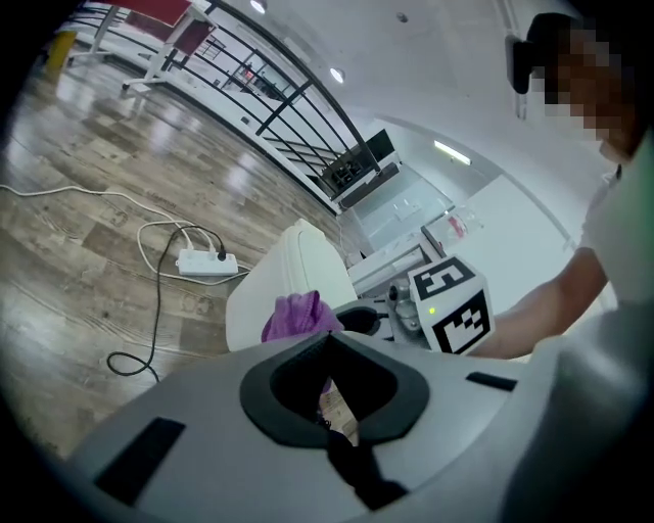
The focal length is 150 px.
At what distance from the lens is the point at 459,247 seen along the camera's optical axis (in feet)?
3.52

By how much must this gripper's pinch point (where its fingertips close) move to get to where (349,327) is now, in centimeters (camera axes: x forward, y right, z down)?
(7.8, 2.2, 3.7)

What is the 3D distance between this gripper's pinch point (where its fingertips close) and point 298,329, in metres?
0.05

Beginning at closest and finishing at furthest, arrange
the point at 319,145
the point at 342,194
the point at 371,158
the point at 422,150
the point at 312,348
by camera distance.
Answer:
the point at 312,348, the point at 371,158, the point at 342,194, the point at 319,145, the point at 422,150

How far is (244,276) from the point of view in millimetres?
615

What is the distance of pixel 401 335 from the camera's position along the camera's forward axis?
127 millimetres

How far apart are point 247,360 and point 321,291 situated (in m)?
0.22

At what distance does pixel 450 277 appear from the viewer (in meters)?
0.12

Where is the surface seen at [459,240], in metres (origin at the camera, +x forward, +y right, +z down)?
(1.069, 1.117, -0.140)

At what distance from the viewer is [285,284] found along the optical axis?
272mm

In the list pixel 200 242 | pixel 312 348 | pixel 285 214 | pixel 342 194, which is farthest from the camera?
pixel 342 194

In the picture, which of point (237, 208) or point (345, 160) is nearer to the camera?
point (237, 208)

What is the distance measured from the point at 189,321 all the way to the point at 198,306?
0.06 metres

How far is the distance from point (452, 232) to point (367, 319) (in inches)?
53.17

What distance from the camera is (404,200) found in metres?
3.81

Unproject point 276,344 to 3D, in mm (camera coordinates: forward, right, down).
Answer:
(81, -29, 51)

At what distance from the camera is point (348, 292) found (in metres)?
0.37

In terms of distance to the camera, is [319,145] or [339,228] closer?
[339,228]

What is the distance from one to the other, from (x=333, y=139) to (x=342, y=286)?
338.5 cm

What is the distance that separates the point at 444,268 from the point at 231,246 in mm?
742

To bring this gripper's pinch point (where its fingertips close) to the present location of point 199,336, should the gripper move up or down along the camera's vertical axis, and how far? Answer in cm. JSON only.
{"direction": "down", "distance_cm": 18.6}

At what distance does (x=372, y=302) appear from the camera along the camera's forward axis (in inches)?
7.66

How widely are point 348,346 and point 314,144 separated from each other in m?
3.50

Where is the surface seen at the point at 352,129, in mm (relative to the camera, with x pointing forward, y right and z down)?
(1570, 311, -1572)

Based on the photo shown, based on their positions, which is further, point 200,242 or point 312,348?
point 200,242

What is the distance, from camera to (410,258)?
1174mm

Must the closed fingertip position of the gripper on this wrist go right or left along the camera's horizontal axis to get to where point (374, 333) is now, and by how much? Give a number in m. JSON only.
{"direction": "right", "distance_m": 0.040}
